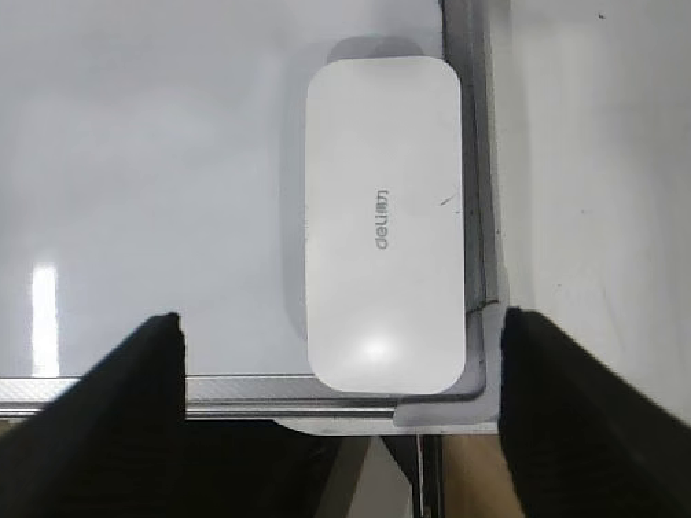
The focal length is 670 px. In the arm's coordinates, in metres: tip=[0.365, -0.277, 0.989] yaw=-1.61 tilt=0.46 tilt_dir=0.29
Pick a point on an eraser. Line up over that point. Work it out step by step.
Eraser: pixel (383, 263)
Spot straight below the gripper: (388, 282)
Gap right in the picture ~ -0.001 m
Gap up in the picture ~ 0.008 m
Picture right, in the arm's axes = (cos(yaw), sin(yaw)) = (cos(-1.61), sin(-1.61)) = (-0.039, -0.999)
Picture up, in the arm's axes = (-sin(yaw), cos(yaw)) = (0.999, -0.039)
Move = gap right * picture right + gap up * picture up = -0.001 * (-0.039, -0.999) + 0.008 * (0.999, -0.039) = (0.008, 0.001) m
New position = tip + move = (0.365, -0.277) + (0.008, 0.001) = (0.373, -0.276) m
Distance to move = sqrt(0.008**2 + 0.001**2) = 0.008 m
Lined up before moving (within 0.02 m)? 0.008 < 0.02, so yes
